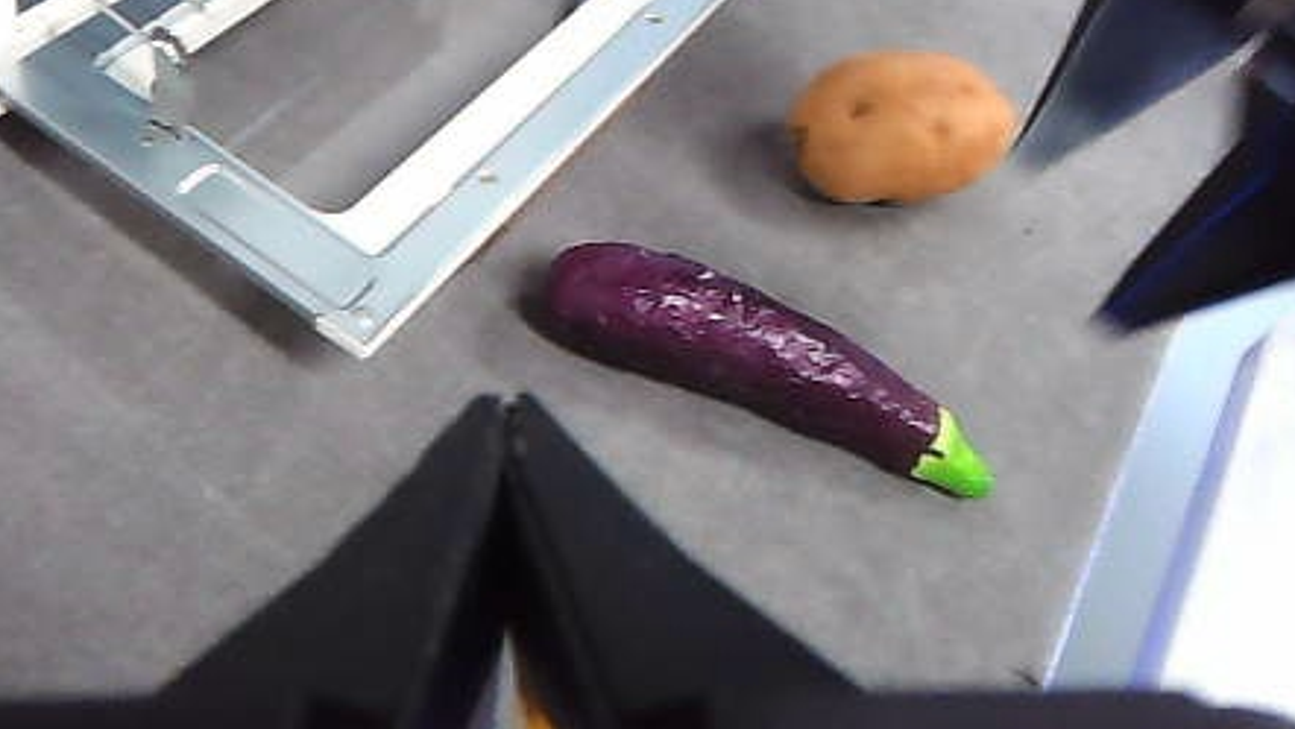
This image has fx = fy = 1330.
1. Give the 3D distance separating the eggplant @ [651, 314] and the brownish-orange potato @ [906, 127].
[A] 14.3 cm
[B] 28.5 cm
A
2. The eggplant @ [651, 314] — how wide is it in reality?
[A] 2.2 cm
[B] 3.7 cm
B
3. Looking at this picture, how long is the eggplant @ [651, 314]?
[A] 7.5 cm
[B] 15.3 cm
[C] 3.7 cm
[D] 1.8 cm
B
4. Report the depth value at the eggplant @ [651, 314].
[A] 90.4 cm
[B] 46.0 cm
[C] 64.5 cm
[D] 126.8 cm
B
